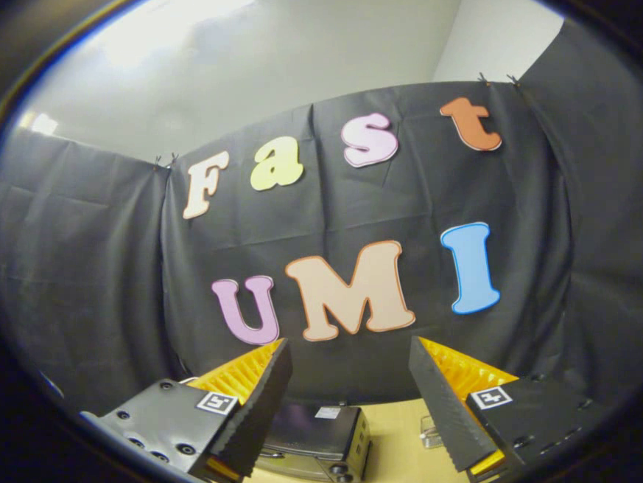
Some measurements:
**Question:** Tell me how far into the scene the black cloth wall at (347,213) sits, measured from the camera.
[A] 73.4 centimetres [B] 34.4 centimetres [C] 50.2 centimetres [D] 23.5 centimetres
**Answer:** [A] 73.4 centimetres

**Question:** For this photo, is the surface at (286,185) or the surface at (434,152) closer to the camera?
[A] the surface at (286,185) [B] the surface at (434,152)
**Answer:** [B] the surface at (434,152)

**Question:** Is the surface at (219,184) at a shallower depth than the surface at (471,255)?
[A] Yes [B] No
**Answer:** [B] No

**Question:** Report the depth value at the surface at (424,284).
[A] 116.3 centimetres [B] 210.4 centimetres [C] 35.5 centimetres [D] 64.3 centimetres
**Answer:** [D] 64.3 centimetres

